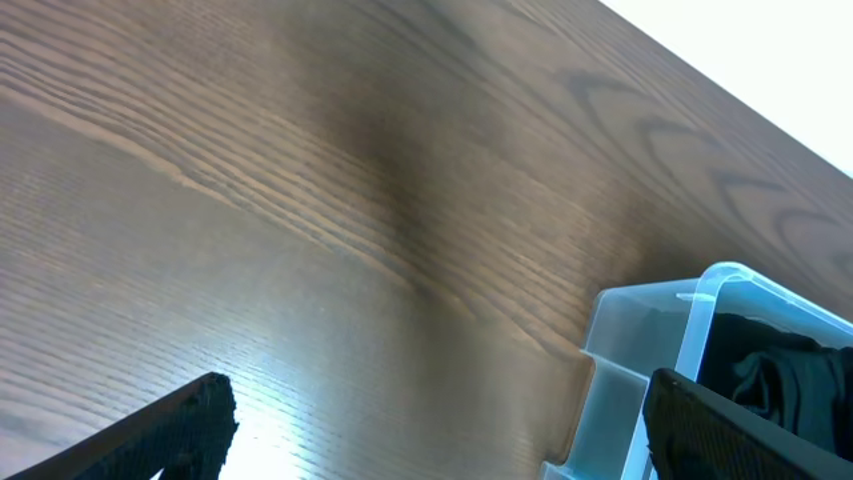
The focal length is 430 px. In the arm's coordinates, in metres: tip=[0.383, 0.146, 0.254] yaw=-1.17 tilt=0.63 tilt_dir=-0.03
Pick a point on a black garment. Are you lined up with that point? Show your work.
Black garment: at (783, 375)
Going straight down, the gripper lands at: (331, 318)
Error right in the picture ≈ 0.274 m
Error up in the picture ≈ -0.030 m
Picture right, in the arm's axes = (cos(yaw), sin(yaw)) = (cos(-1.17), sin(-1.17)) = (0.390, -0.921)
Picture up, in the arm's axes = (-sin(yaw), cos(yaw)) = (0.921, 0.390)
Move = error right × picture right + error up × picture up = 0.274 × (0.390, -0.921) + (-0.030) × (0.921, 0.390) = (0.079, -0.264) m
Target = tip + move = (0.383, 0.146) + (0.079, -0.264) = (0.462, -0.118) m
Length of the move = √(0.079² + (-0.264)²) = 0.276 m
Lined up (within 0.02 m)? 0.276 ≥ 0.02, so no
